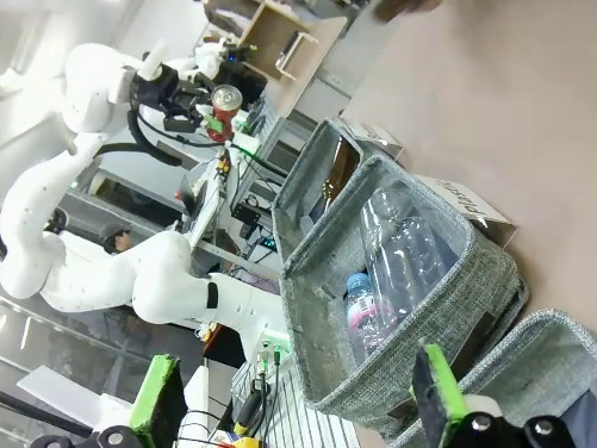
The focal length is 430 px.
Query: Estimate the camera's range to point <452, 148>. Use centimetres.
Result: approx. 55.6 cm
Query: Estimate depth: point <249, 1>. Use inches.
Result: approx. 195.1 in
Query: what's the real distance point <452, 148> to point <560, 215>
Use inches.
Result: approx. 8.9 in
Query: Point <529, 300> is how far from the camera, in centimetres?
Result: approx. 34.7 cm
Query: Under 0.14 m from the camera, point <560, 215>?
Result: no
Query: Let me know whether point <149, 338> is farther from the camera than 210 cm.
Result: yes
